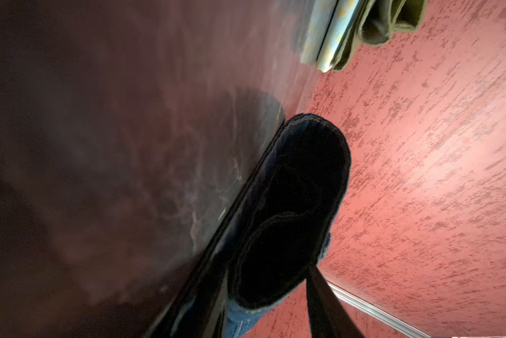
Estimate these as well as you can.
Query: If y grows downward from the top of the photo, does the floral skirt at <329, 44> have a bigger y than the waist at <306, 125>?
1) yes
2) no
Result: 2
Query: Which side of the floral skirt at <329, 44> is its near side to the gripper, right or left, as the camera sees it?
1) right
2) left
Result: 2
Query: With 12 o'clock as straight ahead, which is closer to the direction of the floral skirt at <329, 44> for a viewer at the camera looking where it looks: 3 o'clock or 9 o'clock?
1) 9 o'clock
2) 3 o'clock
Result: 2
